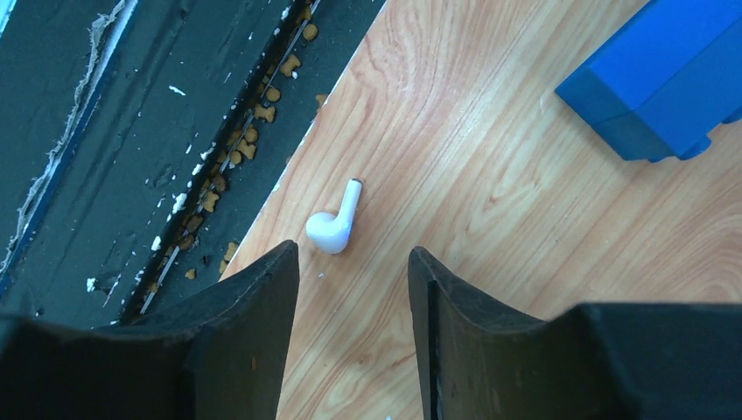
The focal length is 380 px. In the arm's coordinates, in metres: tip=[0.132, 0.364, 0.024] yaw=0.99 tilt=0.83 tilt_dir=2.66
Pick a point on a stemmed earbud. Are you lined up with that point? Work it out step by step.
Stemmed earbud: pixel (335, 223)
Going straight down, the gripper lands at: (356, 248)
Gap right in the image ≈ -0.008 m
Gap up in the image ≈ 0.012 m
Image right, in the arm's axes = (cos(yaw), sin(yaw)) = (cos(0.99), sin(0.99)) = (0.549, 0.836)
Image up, in the arm's axes = (-sin(yaw), cos(yaw)) = (-0.836, 0.549)
Move = gap right × image right + gap up × image up = -0.008 × (0.549, 0.836) + 0.012 × (-0.836, 0.549) = (-0.014, 0.000) m
Goal = tip + move = (0.132, 0.364) + (-0.014, 0.000) = (0.118, 0.364) m
Distance to move = √((-0.014)² + 0.000²) = 0.014 m
Lined up (within 0.02 m)? 0.014 < 0.02, so yes
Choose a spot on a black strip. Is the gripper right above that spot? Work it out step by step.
Black strip: pixel (132, 131)
Going straight down, the gripper lands at: (356, 248)
Gap right in the image ≈ -0.106 m
Gap up in the image ≈ 0.054 m
Image right, in the arm's axes = (cos(yaw), sin(yaw)) = (cos(0.99), sin(0.99)) = (0.549, 0.836)
Image up, in the arm's axes = (-sin(yaw), cos(yaw)) = (-0.836, 0.549)
Move = gap right × image right + gap up × image up = -0.106 × (0.549, 0.836) + 0.054 × (-0.836, 0.549) = (-0.103, -0.059) m
Goal = tip + move = (0.132, 0.364) + (-0.103, -0.059) = (0.029, 0.305) m
Distance to move = √((-0.103)² + (-0.059)²) = 0.119 m
Lined up (within 0.02 m)? 0.119 ≥ 0.02, so no
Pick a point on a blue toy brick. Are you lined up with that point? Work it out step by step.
Blue toy brick: pixel (666, 79)
Going straight down, the gripper lands at: (356, 248)
Gap right in the image ≈ 0.099 m
Gap up in the image ≈ 0.057 m
Image right, in the arm's axes = (cos(yaw), sin(yaw)) = (cos(0.99), sin(0.99)) = (0.549, 0.836)
Image up, in the arm's axes = (-sin(yaw), cos(yaw)) = (-0.836, 0.549)
Move = gap right × image right + gap up × image up = 0.099 × (0.549, 0.836) + 0.057 × (-0.836, 0.549) = (0.007, 0.114) m
Goal = tip + move = (0.132, 0.364) + (0.007, 0.114) = (0.139, 0.478) m
Distance to move = √(0.007² + 0.114²) = 0.114 m
Lined up (within 0.02 m)? 0.114 ≥ 0.02, so no
